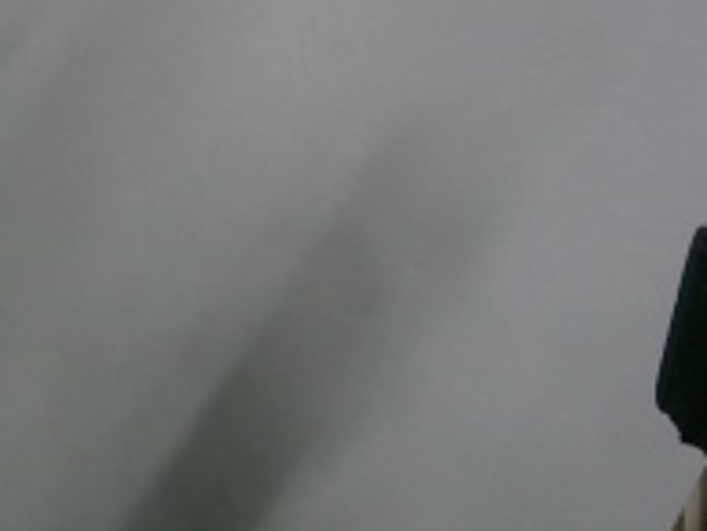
point (294, 448) observed depth ... 16.9 centimeters
viewer distance to point (75, 250) ... 16.1 centimeters
point (16, 188) range from camera ... 15.9 centimeters
point (75, 250) / point (64, 23) distance ... 5.1 centimeters
point (324, 338) depth estimate ... 17.3 centimeters
point-to-point distance point (324, 338)–point (294, 448) ... 2.4 centimeters
